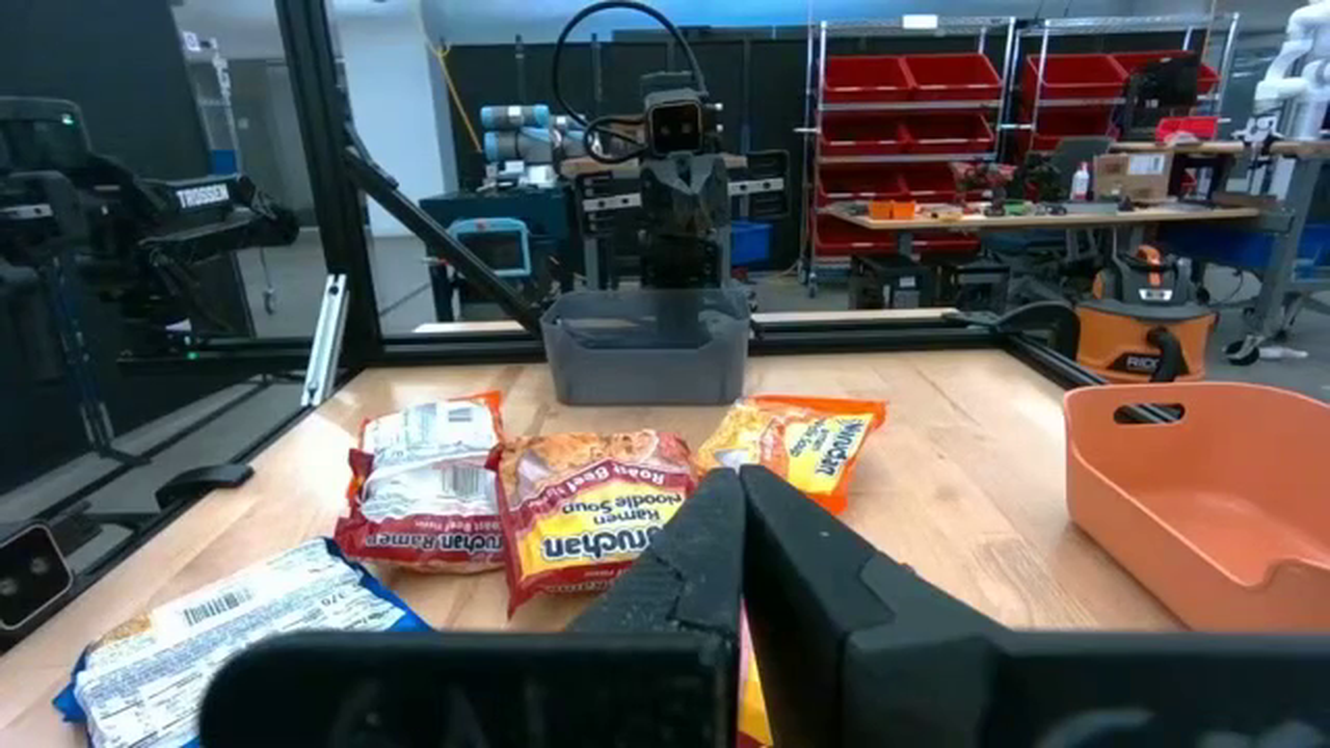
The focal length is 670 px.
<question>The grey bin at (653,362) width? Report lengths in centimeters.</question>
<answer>17.9 cm</answer>
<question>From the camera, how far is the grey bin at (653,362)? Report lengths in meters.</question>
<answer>0.598 m</answer>
